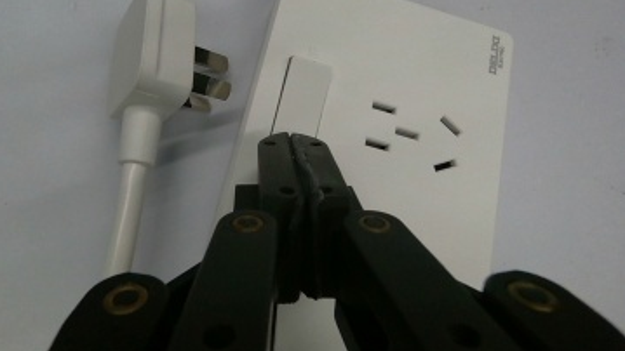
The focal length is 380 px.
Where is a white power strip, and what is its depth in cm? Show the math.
Location: (380, 80)
Edge pixels: (253, 89), (501, 159)
Span in the image = √((501 − 253)² + (159 − 89)²) = 258 px
Physical span ≈ 8.5 cm
Distance from the camera = focal length × physical span ÷ span in the image = 380 × 8.5 ÷ 258 = 12.5 cm
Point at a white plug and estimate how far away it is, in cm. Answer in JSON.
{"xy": [157, 84], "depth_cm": 10.5}
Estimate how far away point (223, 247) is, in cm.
6.6
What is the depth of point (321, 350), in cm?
9.2
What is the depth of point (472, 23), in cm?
13.4
